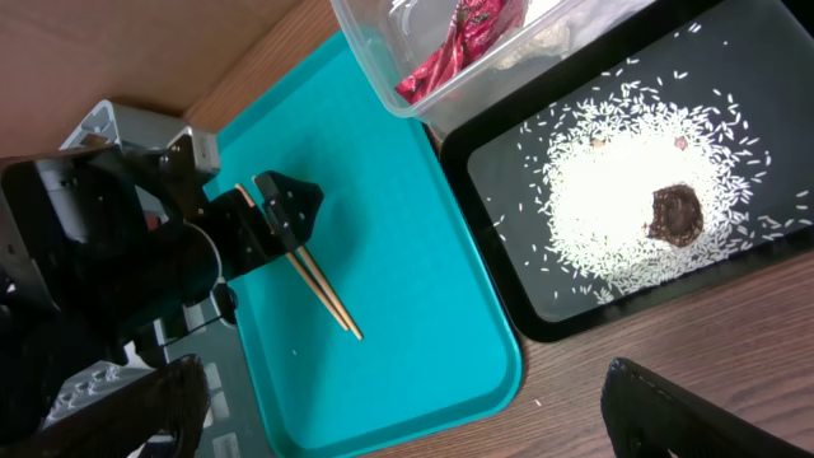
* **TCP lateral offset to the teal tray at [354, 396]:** Left 52 millimeters.
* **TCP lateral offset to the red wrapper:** Right 44 millimeters.
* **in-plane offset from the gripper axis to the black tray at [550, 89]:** Right 118 millimeters, up 34 millimeters.
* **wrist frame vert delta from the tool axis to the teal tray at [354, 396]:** Down 260 millimeters.
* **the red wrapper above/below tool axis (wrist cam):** Up 62 millimeters.
